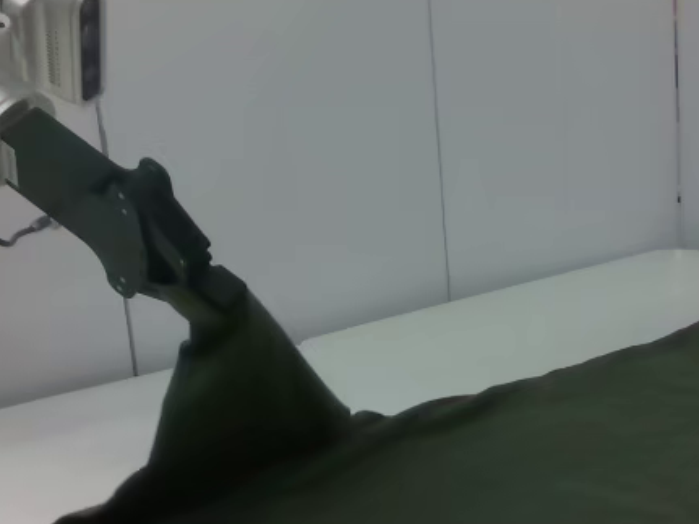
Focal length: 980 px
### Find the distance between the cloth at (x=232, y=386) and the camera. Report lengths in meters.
0.550 meters

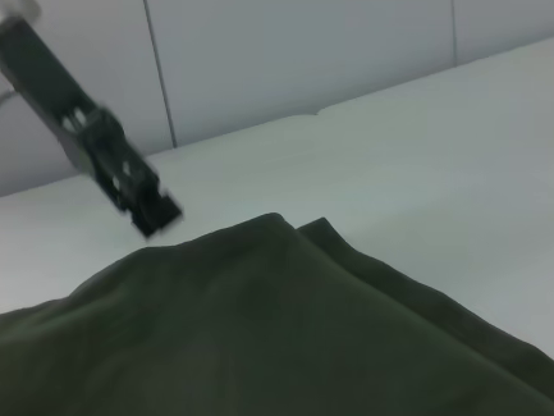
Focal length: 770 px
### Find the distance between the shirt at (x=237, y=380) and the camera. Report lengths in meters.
0.388 meters

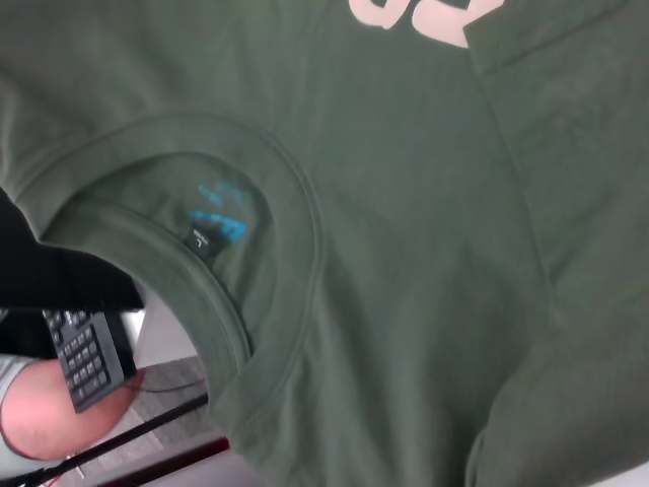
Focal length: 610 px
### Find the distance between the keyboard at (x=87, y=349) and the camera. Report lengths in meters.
0.729 meters

